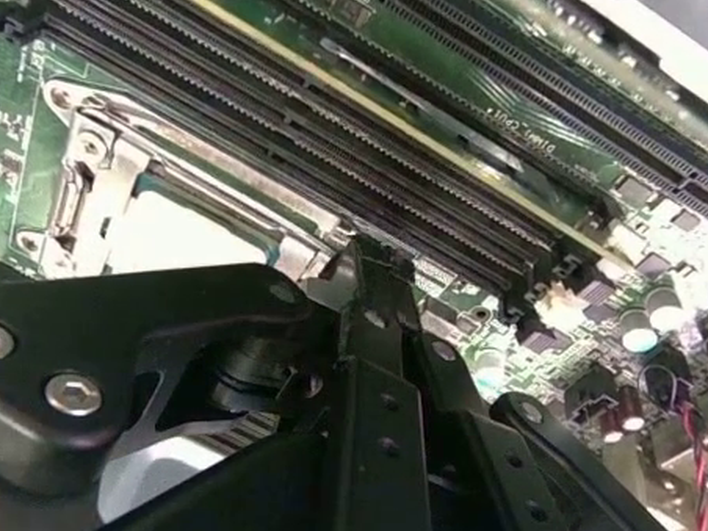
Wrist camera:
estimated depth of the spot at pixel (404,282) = 5.8 in.
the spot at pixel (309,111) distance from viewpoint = 5.8 in.
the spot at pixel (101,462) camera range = 2.6 in.
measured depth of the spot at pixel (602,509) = 3.8 in.
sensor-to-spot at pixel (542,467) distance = 4.2 in.
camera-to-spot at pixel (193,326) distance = 3.5 in.
